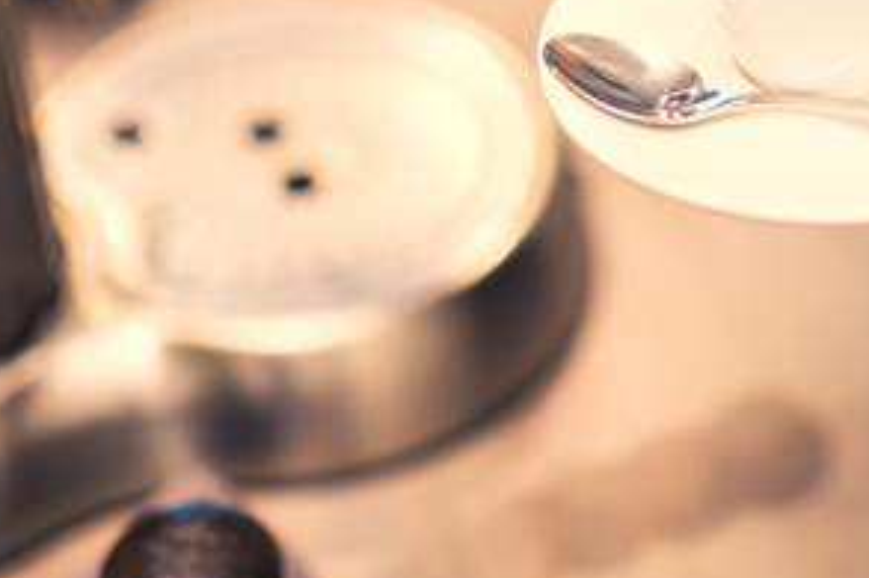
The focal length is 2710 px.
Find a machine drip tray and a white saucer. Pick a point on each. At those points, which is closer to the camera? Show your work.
Machine drip tray: pixel (318, 217), depth ≈ 67.5 cm
White saucer: pixel (811, 140), depth ≈ 53.9 cm
Depths: 53.9 < 67.5
Closer to the camera: white saucer
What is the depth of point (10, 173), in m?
0.621
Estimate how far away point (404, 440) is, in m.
0.663
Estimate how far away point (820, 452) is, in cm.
67.1
